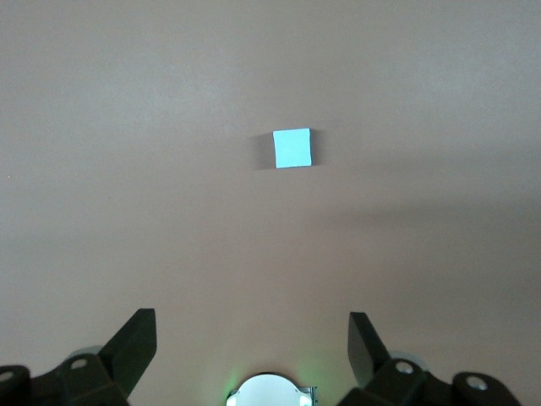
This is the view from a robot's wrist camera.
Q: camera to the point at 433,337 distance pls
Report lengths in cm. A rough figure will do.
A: Approximately 67 cm
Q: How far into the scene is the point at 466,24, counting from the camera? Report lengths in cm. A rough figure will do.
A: Approximately 53 cm
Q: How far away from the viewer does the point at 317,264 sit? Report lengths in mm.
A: Approximately 640 mm
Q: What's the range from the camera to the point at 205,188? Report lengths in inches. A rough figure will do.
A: Approximately 24 in
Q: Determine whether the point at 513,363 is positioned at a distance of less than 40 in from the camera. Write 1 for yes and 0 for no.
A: 1
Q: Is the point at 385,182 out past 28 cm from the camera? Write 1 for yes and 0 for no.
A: 1
